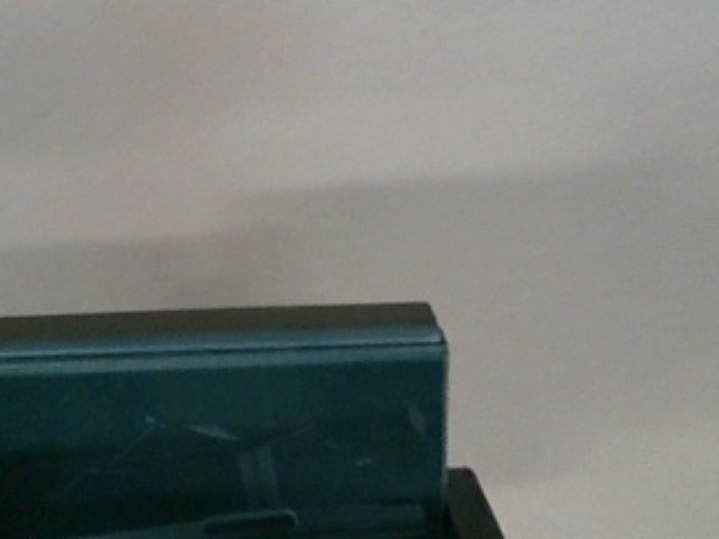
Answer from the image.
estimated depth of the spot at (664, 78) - 20.3 cm.
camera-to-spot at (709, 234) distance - 22.0 cm.
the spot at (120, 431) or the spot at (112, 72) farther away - The spot at (112, 72).
